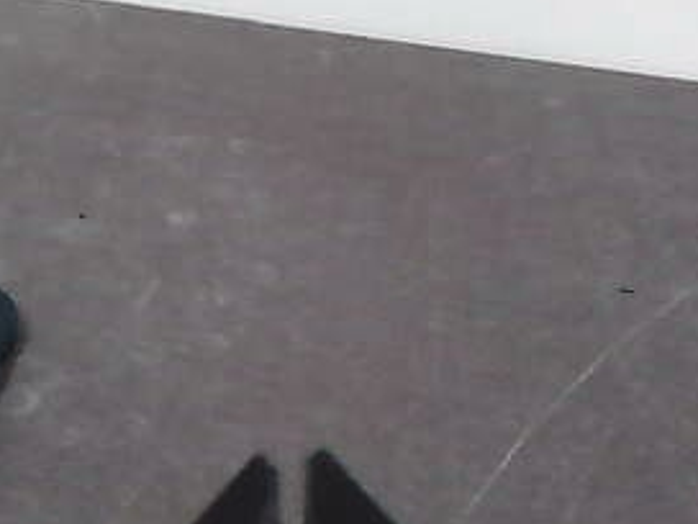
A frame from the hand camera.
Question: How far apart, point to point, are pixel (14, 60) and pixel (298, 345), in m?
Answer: They're about 0.283 m apart.

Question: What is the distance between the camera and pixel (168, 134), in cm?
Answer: Maybe 54.5 cm.

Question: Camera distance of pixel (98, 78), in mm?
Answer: Approximately 594 mm.

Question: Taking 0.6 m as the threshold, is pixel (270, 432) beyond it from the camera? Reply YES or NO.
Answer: NO

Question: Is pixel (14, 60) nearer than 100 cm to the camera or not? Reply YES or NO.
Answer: YES

